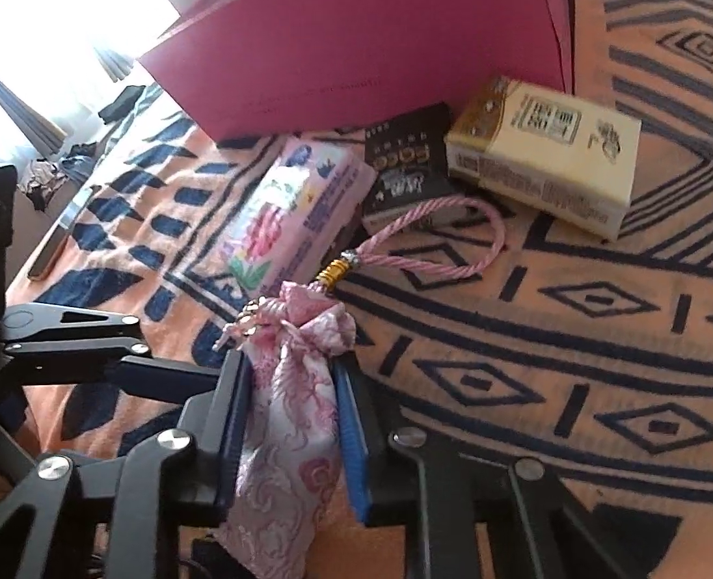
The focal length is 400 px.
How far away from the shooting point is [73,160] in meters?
1.636

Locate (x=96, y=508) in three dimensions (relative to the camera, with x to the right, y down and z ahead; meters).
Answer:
(-0.047, 0.043, 0.056)

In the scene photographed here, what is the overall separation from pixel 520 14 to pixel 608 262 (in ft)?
0.323

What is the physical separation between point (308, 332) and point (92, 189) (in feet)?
1.519

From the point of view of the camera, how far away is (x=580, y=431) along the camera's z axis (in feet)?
0.339

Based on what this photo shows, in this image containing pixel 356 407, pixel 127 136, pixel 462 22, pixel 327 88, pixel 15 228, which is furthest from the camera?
pixel 15 228

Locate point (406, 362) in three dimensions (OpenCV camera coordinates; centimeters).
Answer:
(1.9, 2.6, 14.3)

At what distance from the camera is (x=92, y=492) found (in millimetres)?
57

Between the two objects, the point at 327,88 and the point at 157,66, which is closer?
the point at 327,88

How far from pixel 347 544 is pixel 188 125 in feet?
1.290

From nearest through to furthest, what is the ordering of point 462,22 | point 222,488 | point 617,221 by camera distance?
1. point 222,488
2. point 617,221
3. point 462,22

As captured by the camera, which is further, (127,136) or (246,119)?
(127,136)

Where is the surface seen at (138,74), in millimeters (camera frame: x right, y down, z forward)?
(-1290, -1316, 1921)

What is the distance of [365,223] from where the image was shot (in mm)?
170

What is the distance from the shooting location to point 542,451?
106 millimetres

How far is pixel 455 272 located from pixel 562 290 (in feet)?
0.140

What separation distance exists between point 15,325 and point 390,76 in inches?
8.58

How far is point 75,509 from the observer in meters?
0.052

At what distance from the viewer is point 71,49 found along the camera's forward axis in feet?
5.139

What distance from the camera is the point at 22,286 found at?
381mm

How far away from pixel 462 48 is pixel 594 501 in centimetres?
17.6

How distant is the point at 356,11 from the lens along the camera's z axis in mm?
149

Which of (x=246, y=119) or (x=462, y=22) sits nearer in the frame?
(x=462, y=22)
